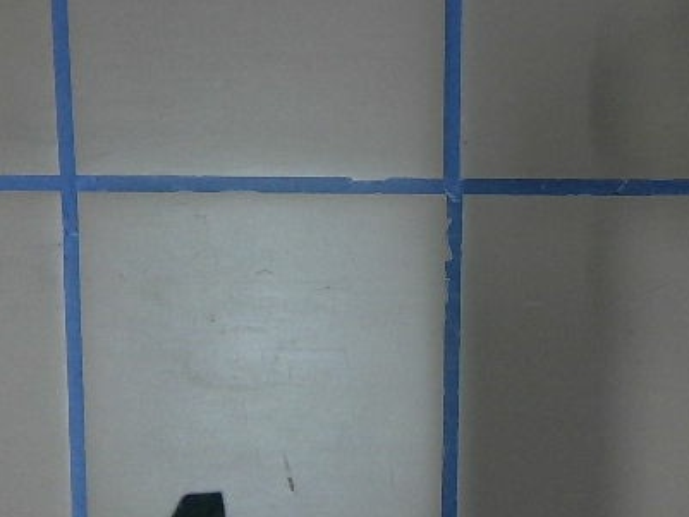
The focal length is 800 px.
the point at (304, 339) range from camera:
513mm
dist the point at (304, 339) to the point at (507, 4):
239mm
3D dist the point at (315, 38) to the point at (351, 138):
63mm
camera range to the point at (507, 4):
458mm
